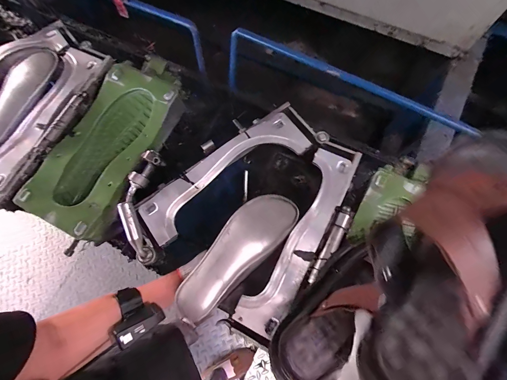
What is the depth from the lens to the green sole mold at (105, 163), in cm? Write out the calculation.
Edges: (167, 74), (68, 235)
True span across the line of sight: about 39.3 cm
Apparent span = sqrt((167 - 68)^2 + (235 - 74)^2) = 189 px
Focal length: about 260 px
Depth = focal length * true span / apparent span = 260 * 39.3 / 189 = 54.1 cm
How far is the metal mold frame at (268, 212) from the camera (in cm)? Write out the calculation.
Edges: (323, 132), (188, 322)
True span across the line of sight: about 43.7 cm
Apparent span = sqrt((323 - 188)^2 + (322 - 132)^2) = 233 px
Depth = focal length * true span / apparent span = 260 * 43.7 / 233 = 48.8 cm
